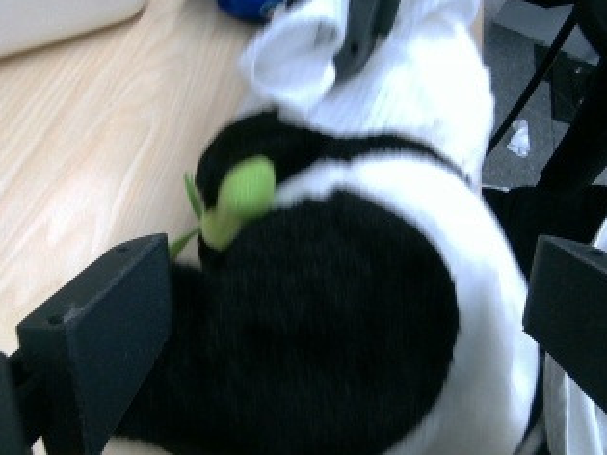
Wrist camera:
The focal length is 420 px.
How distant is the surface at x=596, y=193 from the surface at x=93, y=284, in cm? approx. 47.2 centimetres
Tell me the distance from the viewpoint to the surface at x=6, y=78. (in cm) approx. 28.0 centimetres
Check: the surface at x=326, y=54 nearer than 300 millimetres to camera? yes
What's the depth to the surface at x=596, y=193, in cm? approx. 40.8 centimetres
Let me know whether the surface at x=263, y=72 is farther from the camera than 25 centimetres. no
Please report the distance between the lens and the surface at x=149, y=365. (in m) approx. 0.084 metres
